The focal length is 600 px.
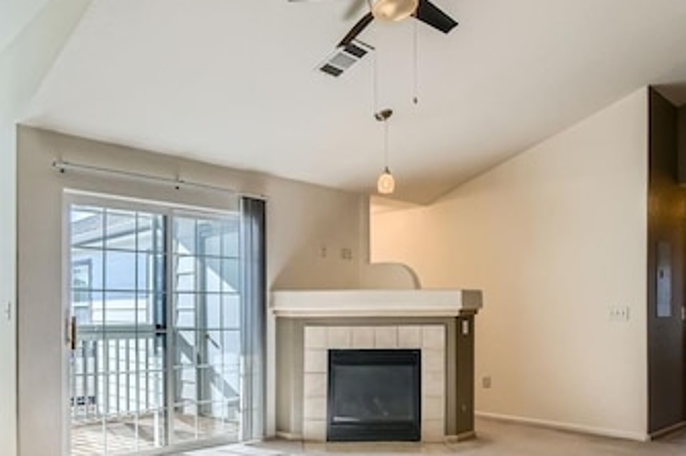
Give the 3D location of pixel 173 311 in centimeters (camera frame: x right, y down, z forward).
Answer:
(-143, 70, 483)

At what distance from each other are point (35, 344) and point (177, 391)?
132 centimetres

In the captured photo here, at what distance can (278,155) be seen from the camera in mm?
5521

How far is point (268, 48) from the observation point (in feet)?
13.4

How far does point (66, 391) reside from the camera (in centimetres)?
402

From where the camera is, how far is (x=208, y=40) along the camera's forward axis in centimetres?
385

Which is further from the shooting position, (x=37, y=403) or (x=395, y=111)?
(x=395, y=111)

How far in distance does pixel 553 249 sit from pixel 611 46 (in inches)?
82.1

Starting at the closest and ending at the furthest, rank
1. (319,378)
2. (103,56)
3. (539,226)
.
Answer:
(103,56) < (319,378) < (539,226)

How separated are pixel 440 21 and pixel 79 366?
3344 mm

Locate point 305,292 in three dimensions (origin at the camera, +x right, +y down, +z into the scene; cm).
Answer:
(-37, 60, 549)

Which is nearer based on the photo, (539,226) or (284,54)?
(284,54)

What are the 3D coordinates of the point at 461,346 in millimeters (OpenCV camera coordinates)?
(1063, 1119, 5733)

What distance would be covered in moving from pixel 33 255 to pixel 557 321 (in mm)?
5042

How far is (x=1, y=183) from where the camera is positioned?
13.9ft

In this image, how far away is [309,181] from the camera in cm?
625

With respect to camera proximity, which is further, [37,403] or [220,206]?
[220,206]

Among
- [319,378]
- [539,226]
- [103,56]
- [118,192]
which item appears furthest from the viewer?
[539,226]

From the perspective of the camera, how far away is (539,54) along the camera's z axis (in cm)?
508

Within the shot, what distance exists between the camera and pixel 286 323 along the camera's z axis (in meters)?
5.63

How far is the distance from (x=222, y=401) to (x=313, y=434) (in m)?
0.89

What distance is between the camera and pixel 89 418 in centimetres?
425

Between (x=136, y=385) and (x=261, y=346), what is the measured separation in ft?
4.34
